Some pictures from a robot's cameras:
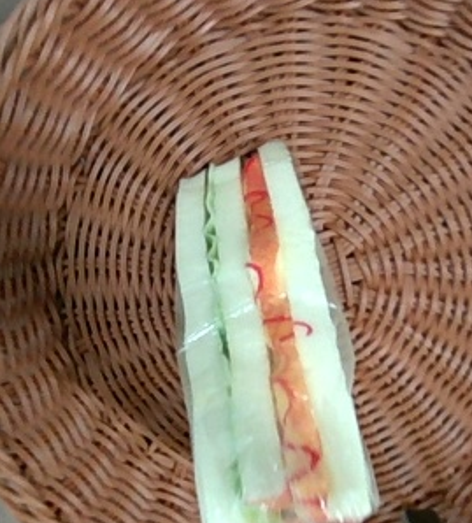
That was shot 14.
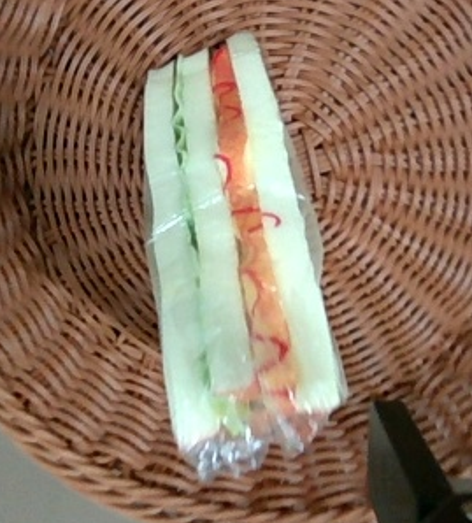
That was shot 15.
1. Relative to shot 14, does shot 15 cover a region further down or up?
Down
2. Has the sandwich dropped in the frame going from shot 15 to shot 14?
Yes
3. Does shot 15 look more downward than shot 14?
Yes
